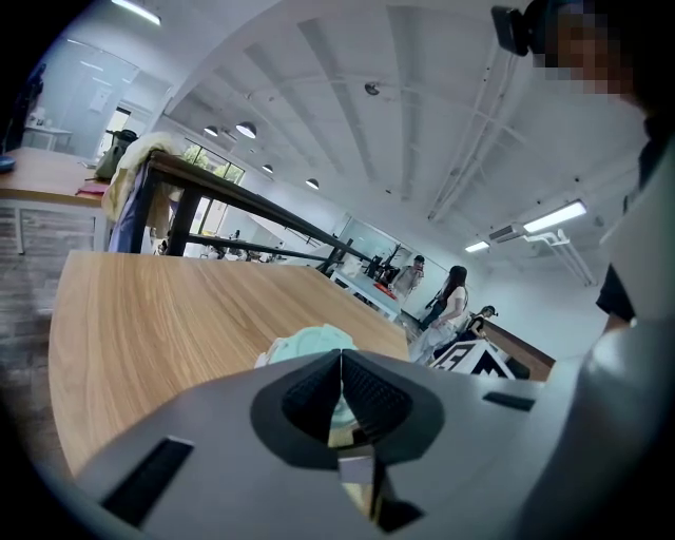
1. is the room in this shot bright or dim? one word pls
Bright
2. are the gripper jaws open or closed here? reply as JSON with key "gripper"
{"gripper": "closed"}
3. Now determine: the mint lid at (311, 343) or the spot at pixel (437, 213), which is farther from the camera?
The farther one is the spot at pixel (437, 213).
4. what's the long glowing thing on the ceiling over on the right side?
a ceiling light
